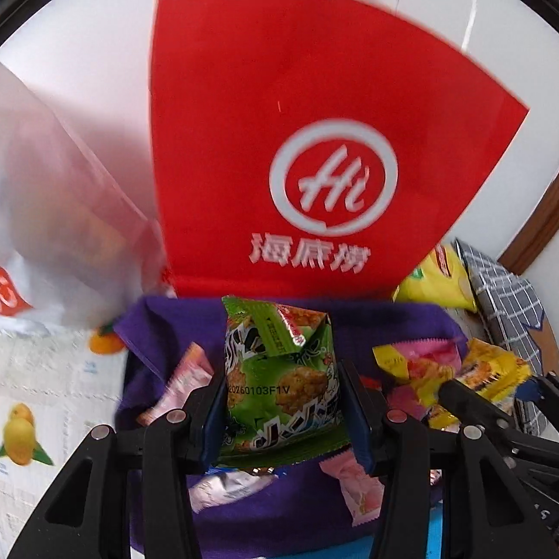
> The green snack packet less wide than 9 cm?
Yes.
> What depth would a depth sensor at the camera report for the purple cloth in centimeters? Number only.
16
> Along the viewing direction, how far away is the red paper bag in centimeters? Number only.
13
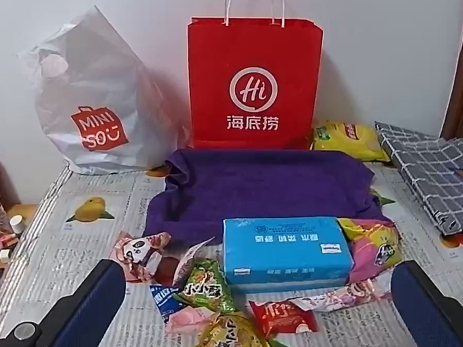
> The blue tissue pack less wide than 4 cm?
No.
> What depth would a depth sensor at the camera report for the blue tissue pack in centimeters? Number only.
37
> Along the viewing direction, how far away is the red paper bag at pixel x=253, y=70 in centimeters? Number only.
53
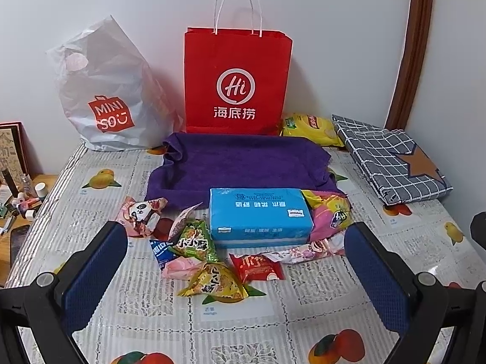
> What depth would a depth sensor at the camera report for the blue tissue pack in centimeters? Number only.
38
> Along the viewing direction, how far away is the pale pink packet at pixel x=180, y=269 in centimeters? Number only.
30
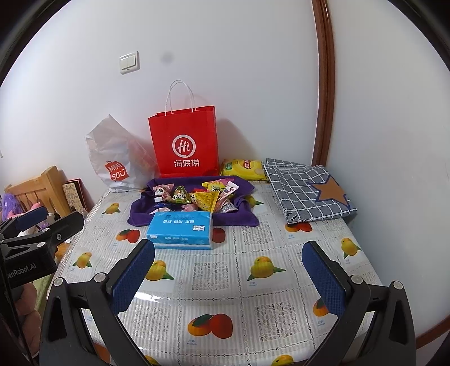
> What depth would a depth sensor at the camera report for the purple cloth in centimeters? Number only.
46
> Along the viewing direction, how far away is the yellow chip bag at pixel x=247, y=169 in centimeters? Number only.
66
